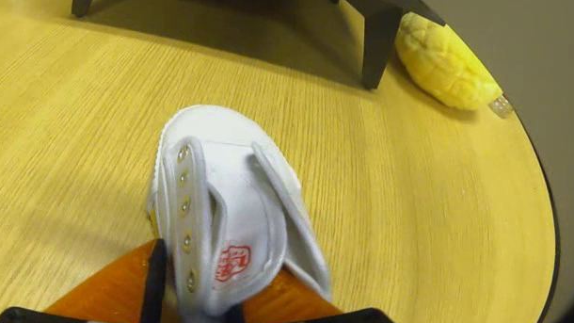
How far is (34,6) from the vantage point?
0.238 meters

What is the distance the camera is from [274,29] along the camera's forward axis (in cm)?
31.8

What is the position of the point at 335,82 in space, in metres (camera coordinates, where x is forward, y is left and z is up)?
(0.292, -0.050, 0.086)

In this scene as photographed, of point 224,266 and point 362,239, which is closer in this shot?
point 224,266

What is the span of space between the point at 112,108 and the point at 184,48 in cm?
10.5

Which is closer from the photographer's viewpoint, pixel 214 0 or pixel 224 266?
pixel 224 266

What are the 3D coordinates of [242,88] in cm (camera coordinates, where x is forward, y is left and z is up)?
(25.0, 3.6, 6.9)

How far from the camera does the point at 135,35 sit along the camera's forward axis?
0.254m

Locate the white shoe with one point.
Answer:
(221,216)

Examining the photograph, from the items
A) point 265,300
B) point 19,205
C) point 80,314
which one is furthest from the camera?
point 19,205

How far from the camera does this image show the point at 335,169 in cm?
23.2

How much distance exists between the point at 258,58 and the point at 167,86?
0.097 metres

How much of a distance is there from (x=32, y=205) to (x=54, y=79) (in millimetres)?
132

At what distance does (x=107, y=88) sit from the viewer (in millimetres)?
210

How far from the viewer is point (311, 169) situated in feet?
0.738

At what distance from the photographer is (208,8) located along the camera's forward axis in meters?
0.312

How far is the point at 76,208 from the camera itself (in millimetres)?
155

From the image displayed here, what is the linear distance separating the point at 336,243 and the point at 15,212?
0.210m
